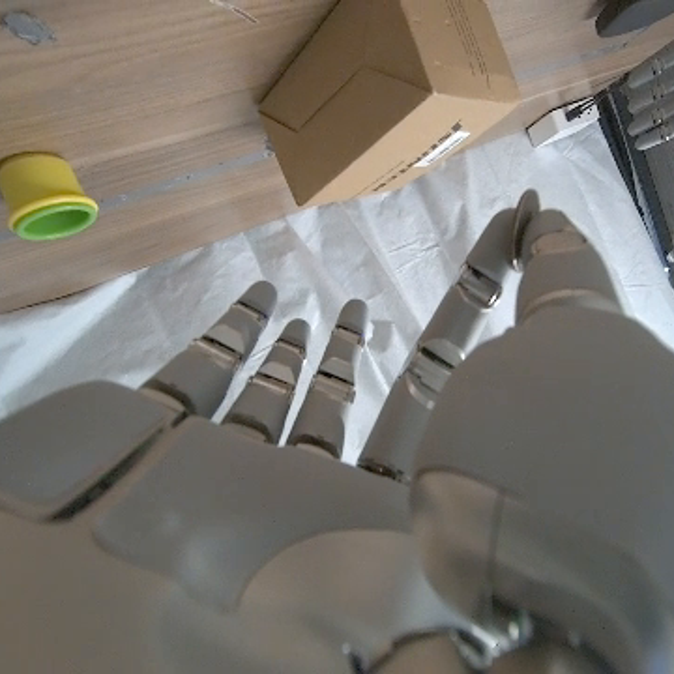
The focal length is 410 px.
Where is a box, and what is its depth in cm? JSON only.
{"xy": [394, 90], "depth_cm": 26.7}
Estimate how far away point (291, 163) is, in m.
0.34
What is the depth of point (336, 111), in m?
0.30
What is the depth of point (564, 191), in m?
0.96
